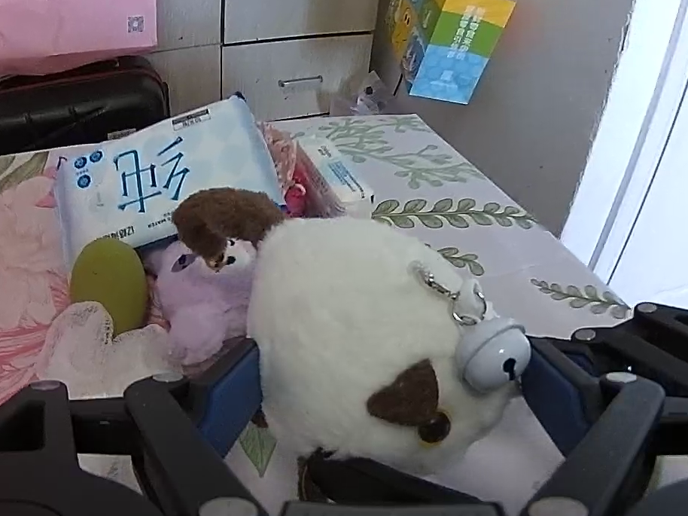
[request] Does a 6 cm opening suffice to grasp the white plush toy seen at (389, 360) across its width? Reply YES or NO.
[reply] NO
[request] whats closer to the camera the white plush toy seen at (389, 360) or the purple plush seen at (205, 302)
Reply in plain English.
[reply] Comparing the white plush toy seen at (389, 360) and the purple plush seen at (205, 302), the smaller distance from the camera belongs to the white plush toy.
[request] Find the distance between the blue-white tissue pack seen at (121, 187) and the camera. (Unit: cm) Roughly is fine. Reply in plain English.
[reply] In this image, the depth of the blue-white tissue pack seen at (121, 187) is roughly 27 cm.
